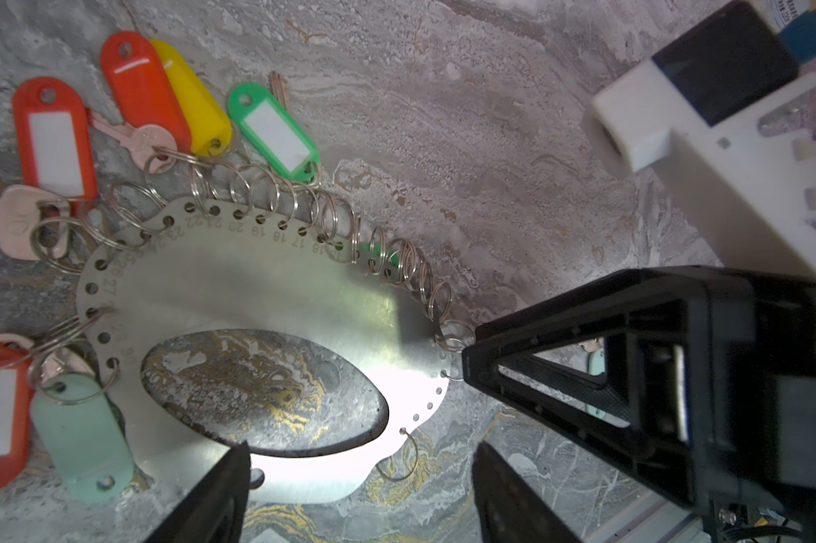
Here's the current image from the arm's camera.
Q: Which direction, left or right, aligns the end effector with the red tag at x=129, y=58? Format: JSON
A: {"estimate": "left"}
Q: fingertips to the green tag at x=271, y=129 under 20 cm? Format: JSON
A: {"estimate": true}
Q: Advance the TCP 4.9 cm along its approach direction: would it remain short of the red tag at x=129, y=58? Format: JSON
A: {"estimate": true}
